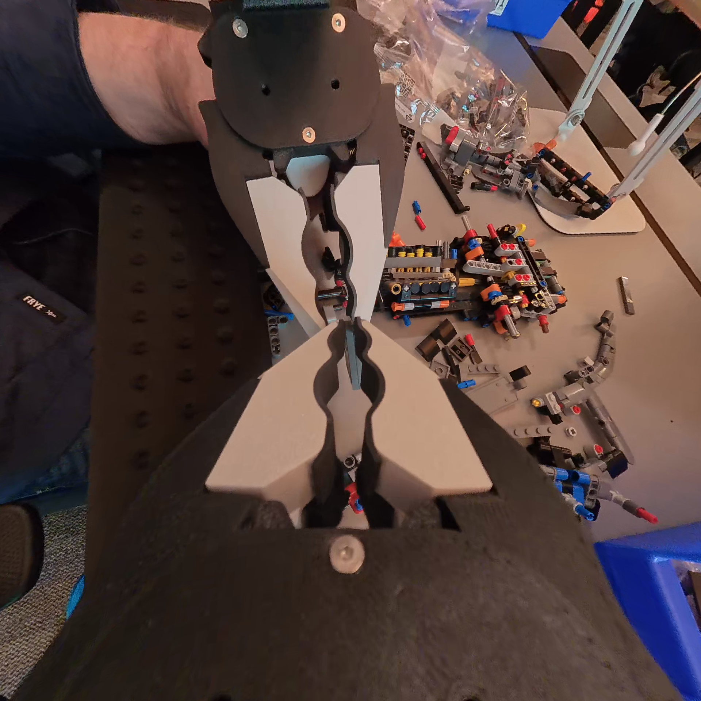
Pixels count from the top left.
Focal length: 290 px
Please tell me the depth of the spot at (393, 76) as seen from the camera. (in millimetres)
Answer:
318 mm
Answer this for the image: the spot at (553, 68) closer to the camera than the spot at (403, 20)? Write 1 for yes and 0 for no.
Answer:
0
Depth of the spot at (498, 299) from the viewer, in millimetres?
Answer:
242 mm
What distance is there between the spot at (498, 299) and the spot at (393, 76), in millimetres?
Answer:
275 mm
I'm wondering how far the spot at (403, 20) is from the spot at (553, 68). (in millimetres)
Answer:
331 mm
